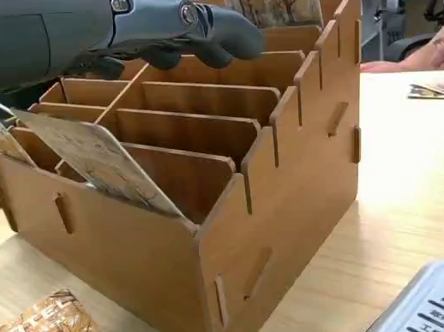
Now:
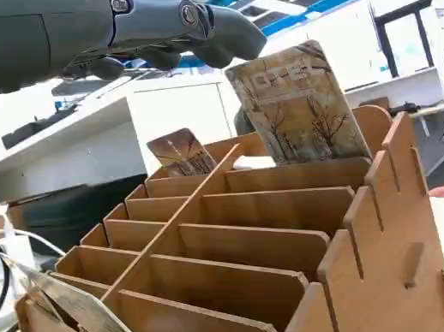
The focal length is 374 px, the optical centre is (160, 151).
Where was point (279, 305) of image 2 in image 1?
[231, 145]
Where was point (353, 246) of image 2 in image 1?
[298, 99]
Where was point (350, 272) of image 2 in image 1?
[293, 120]
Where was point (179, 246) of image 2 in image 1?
[142, 101]
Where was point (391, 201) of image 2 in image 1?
[331, 66]
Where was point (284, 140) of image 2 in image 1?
[247, 5]
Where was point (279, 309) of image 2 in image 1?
[232, 148]
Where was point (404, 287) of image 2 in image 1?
[327, 135]
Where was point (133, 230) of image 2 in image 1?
[92, 88]
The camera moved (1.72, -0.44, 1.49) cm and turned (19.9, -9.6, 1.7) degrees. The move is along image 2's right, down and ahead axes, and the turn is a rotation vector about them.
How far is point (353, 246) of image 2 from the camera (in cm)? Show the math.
In image 1: (298, 99)
Lens distortion: small
With the camera's turn undone = (298, 99) rotated by (-19.9, 9.6, -1.7) degrees = (377, 226)
Parallax in x = 377 - 353 = 24 px
Pixels from centre = 377 - 160 = 217 px
Depth = (focal length * move right - pixels from centre * move ahead) / parallax = (374 * 1.72 - 217 * 1.49) / 24 = (643.28 - 323.33) / 24 = 319.95 / 24 = 13.3 cm
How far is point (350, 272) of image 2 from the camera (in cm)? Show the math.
In image 1: (293, 120)
Lens distortion: small
With the camera's turn undone = (293, 120) rotated by (-19.9, 9.6, -1.7) degrees = (376, 250)
Parallax in x = 376 - 350 = 26 px
Pixels from centre = 376 - 160 = 216 px
Depth = (focal length * move right - pixels from centre * move ahead) / parallax = (374 * 1.72 - 216 * 1.49) / 26 = (643.28 - 321.84) / 26 = 321.44 / 26 = 12.4 cm
